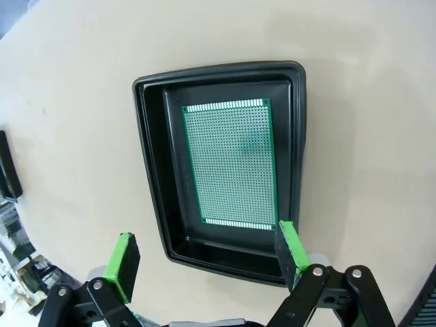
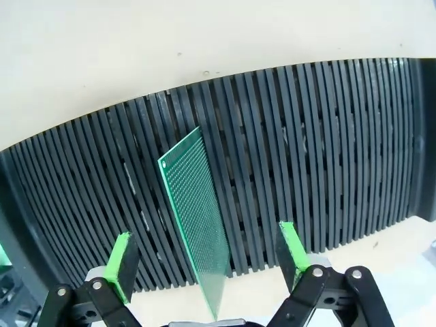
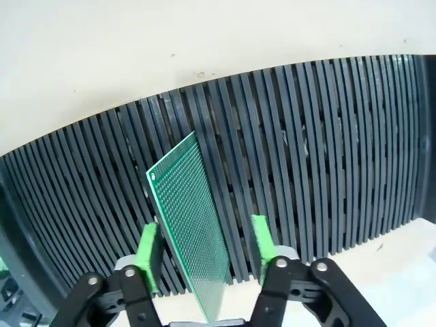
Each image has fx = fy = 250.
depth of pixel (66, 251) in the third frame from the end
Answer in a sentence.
The distance from the camera to pixel (66, 251) in the third frame from the end comes out to 0.452 m.
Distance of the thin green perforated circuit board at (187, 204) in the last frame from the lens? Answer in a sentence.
The thin green perforated circuit board at (187, 204) in the last frame appears at a camera distance of 0.141 m.
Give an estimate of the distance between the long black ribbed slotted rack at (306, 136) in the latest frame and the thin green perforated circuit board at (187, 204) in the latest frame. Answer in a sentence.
The distance separating the long black ribbed slotted rack at (306, 136) in the latest frame and the thin green perforated circuit board at (187, 204) in the latest frame is roughly 0.105 m.
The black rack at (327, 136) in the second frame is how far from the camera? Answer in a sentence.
Seen from the camera, the black rack at (327, 136) in the second frame lies at a depth of 0.190 m.
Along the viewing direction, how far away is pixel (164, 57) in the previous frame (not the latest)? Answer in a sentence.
Pixel (164, 57) in the previous frame (not the latest) has a depth from the camera of 0.182 m.
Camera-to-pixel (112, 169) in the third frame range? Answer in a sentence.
The photo places pixel (112, 169) in the third frame at a depth of 0.177 m.
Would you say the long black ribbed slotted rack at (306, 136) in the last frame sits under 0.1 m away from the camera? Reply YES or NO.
NO.
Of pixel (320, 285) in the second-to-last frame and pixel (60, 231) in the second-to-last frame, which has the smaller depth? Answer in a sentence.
Checking pixel (320, 285) in the second-to-last frame against pixel (60, 231) in the second-to-last frame, the one with less depth is pixel (320, 285) in the second-to-last frame.
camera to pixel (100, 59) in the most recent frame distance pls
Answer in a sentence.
Relative to the camera, pixel (100, 59) in the most recent frame sits at a depth of 0.168 m.
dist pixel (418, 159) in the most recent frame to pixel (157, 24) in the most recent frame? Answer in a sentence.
The actual distance between pixel (418, 159) in the most recent frame and pixel (157, 24) in the most recent frame is close to 0.271 m.
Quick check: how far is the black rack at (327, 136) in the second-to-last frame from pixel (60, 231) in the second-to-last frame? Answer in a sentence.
Going straight from the black rack at (327, 136) in the second-to-last frame to pixel (60, 231) in the second-to-last frame covers 0.259 m.
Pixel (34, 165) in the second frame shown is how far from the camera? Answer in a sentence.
The camera depth at pixel (34, 165) in the second frame shown is 0.181 m.
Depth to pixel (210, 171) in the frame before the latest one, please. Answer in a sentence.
Relative to the camera, pixel (210, 171) in the frame before the latest one sits at a depth of 0.195 m.
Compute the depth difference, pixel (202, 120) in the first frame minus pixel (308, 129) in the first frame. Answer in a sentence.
Relative to the camera, pixel (202, 120) in the first frame is deeper than pixel (308, 129) in the first frame by 0.032 m.
